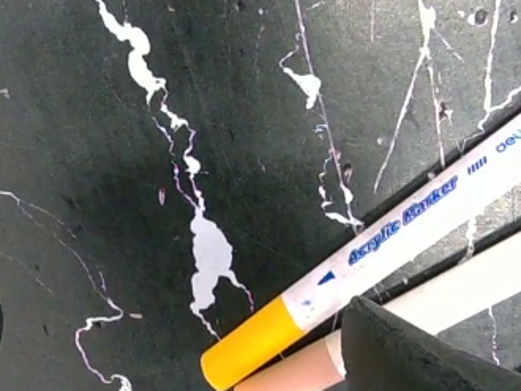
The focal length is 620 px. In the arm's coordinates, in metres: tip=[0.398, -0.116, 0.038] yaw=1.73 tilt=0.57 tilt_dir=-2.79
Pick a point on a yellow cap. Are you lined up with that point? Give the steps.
Yellow cap: at (269, 331)
Going straight down, the gripper lands at: (179, 268)
Error right in the image ≈ 0.025 m
Error up in the image ≈ -0.014 m
Image right, in the arm's axes = (cos(yaw), sin(yaw)) = (cos(1.73), sin(1.73)) = (-0.159, 0.987)
Image up, in the arm's axes = (-sin(yaw), cos(yaw)) = (-0.987, -0.159)
Move = error right × image right + error up × image up = 0.025 × (-0.159, 0.987) + (-0.014) × (-0.987, -0.159) = (0.010, 0.027) m
Goal = tip + move = (0.398, -0.116) + (0.010, 0.027) = (0.408, -0.089) m
Length of the move = √(0.010² + 0.027²) = 0.029 m
Lined up (within 0.02 m)? 0.029 ≥ 0.02, so no
